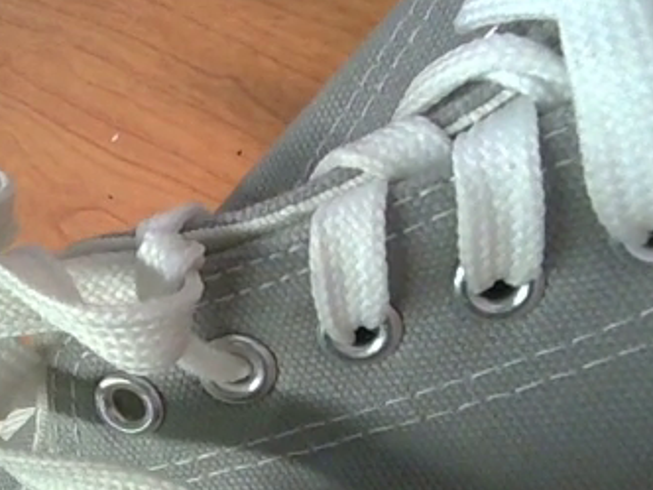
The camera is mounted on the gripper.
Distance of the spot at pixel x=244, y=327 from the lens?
9.0 cm
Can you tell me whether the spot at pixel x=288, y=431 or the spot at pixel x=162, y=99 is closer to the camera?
the spot at pixel x=288, y=431
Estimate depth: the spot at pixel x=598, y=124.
7.8 cm
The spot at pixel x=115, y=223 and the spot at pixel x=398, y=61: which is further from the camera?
the spot at pixel x=115, y=223
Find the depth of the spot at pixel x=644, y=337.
8.5 cm
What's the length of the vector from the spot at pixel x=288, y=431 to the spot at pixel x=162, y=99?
12.3 cm
